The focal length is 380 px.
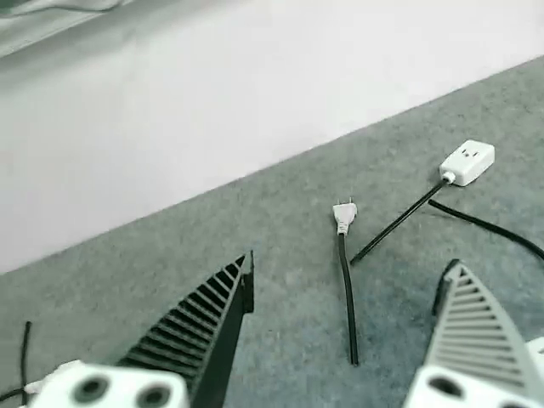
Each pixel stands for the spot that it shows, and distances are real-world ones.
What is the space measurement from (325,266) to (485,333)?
10.33 inches

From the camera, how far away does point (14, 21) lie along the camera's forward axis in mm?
349

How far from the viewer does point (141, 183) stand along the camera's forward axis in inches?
19.65

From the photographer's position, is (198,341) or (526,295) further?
(526,295)

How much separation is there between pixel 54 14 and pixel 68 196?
8.64 inches

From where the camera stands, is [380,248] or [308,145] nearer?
[380,248]

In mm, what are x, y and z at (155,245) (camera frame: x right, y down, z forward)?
(-140, 50, 466)

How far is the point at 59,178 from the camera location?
47.5cm

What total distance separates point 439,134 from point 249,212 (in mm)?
240

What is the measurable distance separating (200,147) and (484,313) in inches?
16.98

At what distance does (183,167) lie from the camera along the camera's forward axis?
498 mm

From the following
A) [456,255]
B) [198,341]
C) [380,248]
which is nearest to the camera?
[198,341]

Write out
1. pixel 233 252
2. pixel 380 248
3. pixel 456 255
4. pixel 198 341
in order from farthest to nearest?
pixel 233 252 → pixel 380 248 → pixel 456 255 → pixel 198 341

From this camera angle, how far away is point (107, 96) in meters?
0.434

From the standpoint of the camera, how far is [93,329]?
1.271ft

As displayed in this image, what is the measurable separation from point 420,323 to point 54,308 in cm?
38.7

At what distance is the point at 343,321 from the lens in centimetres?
29.9

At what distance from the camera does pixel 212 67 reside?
439 mm

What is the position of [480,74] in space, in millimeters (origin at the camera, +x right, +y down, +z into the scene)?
(276, -171, 509)

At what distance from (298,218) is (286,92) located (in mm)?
165

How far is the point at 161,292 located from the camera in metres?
0.396

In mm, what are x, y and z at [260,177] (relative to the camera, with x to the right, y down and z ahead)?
(-15, -35, 506)

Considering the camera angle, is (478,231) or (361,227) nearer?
(478,231)
